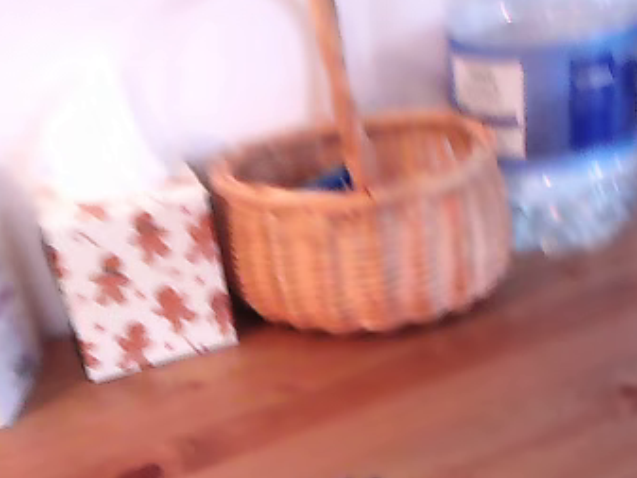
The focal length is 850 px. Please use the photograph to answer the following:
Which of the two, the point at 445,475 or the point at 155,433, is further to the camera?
the point at 155,433

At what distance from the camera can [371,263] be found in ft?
1.953

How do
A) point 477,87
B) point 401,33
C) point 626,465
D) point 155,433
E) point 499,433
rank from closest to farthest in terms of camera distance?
point 626,465, point 499,433, point 155,433, point 477,87, point 401,33

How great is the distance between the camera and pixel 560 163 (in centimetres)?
68.0

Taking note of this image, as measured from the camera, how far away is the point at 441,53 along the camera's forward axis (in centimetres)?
75.8

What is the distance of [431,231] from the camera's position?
1.963 ft

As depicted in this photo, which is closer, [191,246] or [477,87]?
[191,246]

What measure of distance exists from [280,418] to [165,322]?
0.129 metres

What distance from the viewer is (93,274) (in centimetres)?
60.4

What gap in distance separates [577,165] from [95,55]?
14.90 inches

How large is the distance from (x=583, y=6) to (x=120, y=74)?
1.138 ft

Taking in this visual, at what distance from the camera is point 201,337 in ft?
2.132

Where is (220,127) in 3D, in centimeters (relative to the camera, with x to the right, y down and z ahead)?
(-8.0, -9.0, 71.0)

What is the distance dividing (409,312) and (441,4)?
0.279m

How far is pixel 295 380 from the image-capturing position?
60.0cm

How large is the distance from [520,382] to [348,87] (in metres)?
0.284

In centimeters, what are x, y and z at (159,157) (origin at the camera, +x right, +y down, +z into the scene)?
(-12.2, -6.2, 66.7)

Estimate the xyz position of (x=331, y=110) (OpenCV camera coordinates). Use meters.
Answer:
(0.011, -0.108, 0.738)

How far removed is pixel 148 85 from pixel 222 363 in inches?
8.75

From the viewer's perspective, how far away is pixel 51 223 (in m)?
0.585

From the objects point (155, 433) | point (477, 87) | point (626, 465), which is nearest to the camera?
point (626, 465)

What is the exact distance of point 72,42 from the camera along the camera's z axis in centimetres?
64.4

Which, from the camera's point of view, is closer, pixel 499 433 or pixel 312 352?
pixel 499 433
